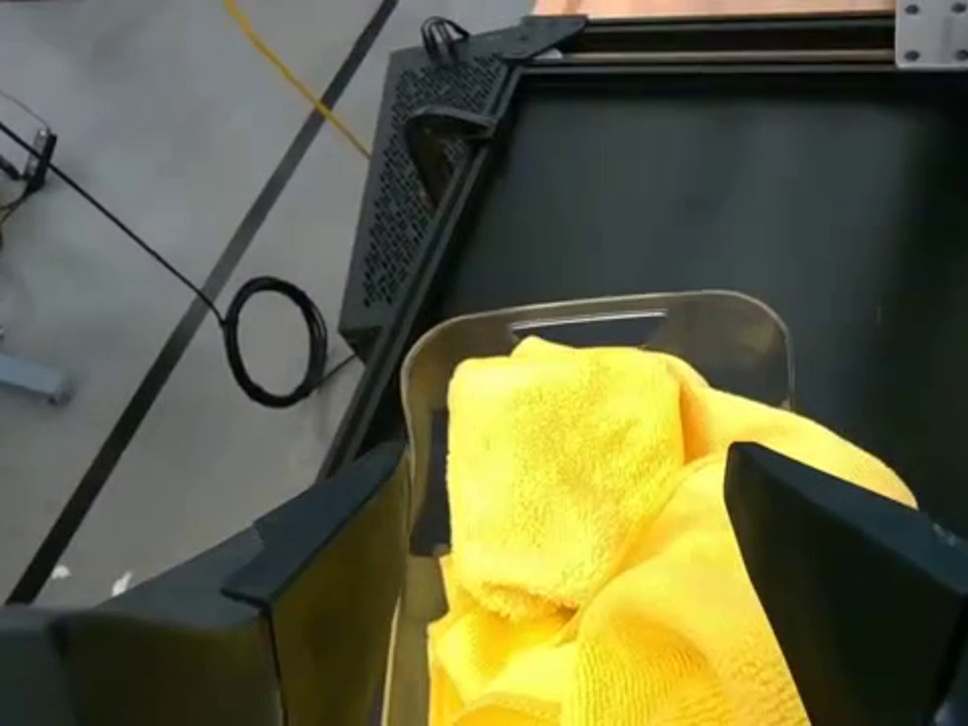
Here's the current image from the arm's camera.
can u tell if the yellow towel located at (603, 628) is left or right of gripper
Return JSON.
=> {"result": "right"}
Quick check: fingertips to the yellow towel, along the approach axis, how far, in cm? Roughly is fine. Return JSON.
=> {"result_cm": 7}
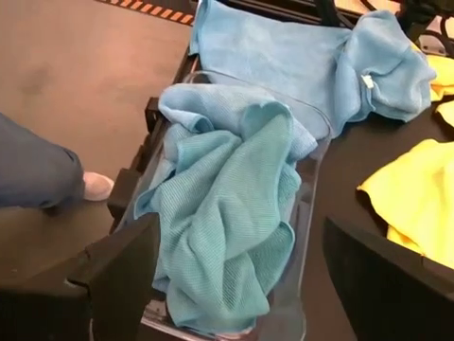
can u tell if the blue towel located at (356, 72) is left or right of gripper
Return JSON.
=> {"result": "right"}
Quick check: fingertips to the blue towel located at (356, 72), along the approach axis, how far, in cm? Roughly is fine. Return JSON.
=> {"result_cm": 40}
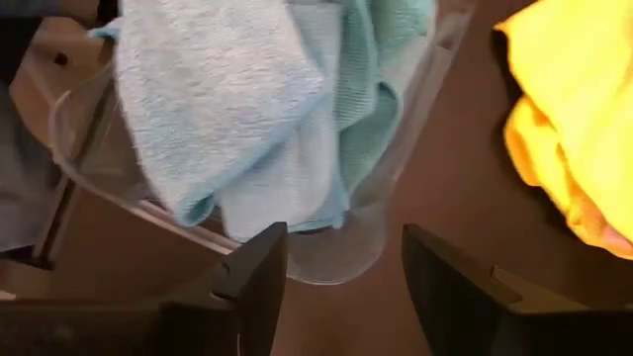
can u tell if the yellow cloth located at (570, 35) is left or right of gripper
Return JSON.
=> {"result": "right"}
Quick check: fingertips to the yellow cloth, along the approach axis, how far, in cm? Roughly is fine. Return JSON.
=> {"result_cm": 19}
